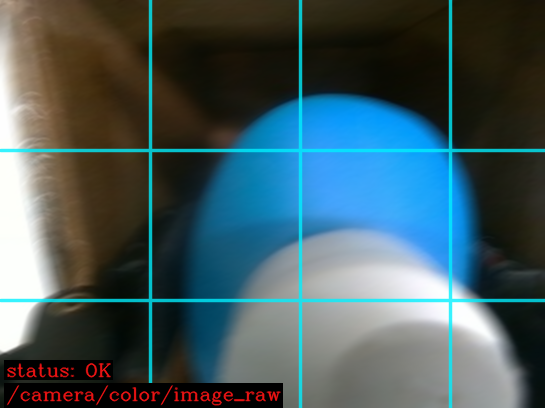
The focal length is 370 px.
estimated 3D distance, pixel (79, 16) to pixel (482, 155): 0.09 m
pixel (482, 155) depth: 0.08 m
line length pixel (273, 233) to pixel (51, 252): 0.04 m
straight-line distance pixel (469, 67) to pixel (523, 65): 0.02 m
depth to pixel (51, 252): 0.06 m
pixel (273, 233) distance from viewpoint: 0.07 m
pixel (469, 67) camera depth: 0.09 m
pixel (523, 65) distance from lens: 0.07 m
